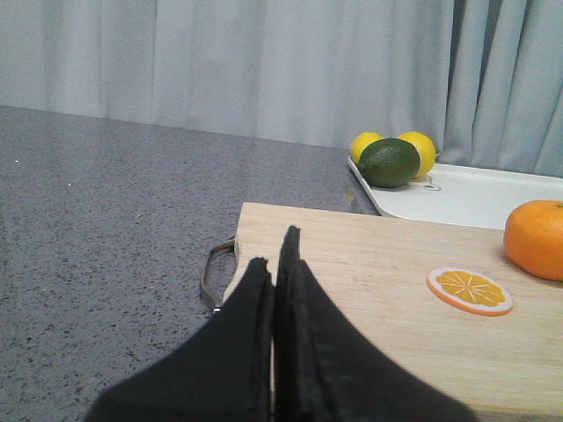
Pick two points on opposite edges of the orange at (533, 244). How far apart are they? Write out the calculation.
True size ≈ 6.1 cm
Opposite edges: (533, 200), (533, 274)
Size in the image = 274 - 200 = 74 px
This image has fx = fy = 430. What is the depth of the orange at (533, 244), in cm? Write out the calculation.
Depth = focal length * true size / size in the image = 430 * 6.1 / 74 = 35.4 cm
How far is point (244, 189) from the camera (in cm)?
50.6
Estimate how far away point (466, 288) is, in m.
0.307
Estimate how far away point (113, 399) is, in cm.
5.3
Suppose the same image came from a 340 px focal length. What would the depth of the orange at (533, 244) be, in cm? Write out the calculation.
Depth = focal length * true size / size in the image = 340 * 6.1 / 74 = 28.0 cm
